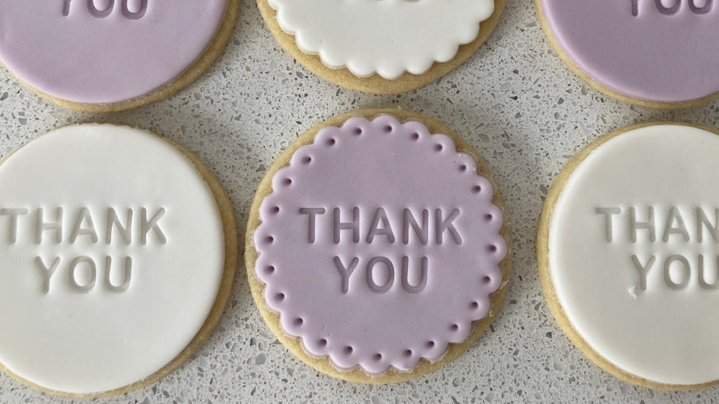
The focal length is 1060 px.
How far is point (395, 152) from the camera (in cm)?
27.8
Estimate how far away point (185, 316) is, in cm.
27.1
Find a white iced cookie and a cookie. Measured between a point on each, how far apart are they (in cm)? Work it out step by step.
White iced cookie: at (668, 254), depth ≈ 27.6 cm
Cookie: at (379, 247), depth ≈ 27.4 cm
Difference across the image ≈ 7.6 cm
Depth difference = 27.6 - 27.4 = 0.2 cm
Total distance = √(difference across the image² + depth difference²) = √(7.6² + 0.2²) = 7.6 cm
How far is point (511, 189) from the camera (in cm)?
28.9
